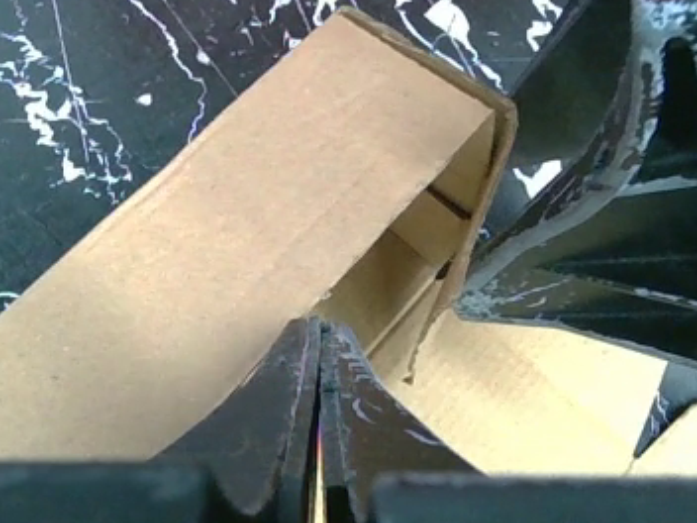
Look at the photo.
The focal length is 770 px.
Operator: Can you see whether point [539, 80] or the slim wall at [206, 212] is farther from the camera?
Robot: point [539, 80]
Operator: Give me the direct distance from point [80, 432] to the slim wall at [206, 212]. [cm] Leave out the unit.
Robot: 5.2
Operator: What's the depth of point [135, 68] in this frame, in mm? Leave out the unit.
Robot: 274
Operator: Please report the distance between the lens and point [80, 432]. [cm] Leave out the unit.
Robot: 14.1
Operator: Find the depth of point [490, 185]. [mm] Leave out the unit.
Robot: 187
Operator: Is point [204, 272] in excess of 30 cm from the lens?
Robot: nope
